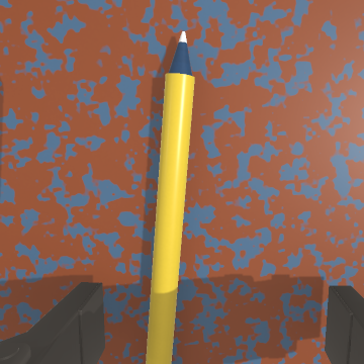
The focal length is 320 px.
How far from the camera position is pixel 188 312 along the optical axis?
106 mm

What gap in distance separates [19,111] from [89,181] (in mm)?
29

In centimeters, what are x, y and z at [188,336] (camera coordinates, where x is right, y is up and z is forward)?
(0.3, -5.2, 10.7)

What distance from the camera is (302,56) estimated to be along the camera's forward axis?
90 mm

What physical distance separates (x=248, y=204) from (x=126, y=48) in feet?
0.195

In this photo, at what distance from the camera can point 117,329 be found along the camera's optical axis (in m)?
0.109

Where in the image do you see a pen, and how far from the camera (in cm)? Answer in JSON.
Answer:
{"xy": [170, 204], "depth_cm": 9.2}

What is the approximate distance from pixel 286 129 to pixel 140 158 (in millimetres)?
45

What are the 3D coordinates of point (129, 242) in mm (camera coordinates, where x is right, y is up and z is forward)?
(-16, -19, 104)

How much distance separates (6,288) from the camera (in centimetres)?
11.0

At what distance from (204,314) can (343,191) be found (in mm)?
60

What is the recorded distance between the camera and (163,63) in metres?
0.095

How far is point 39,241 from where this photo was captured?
107mm

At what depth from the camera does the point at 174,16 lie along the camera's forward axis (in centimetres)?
9.2

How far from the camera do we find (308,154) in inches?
3.72
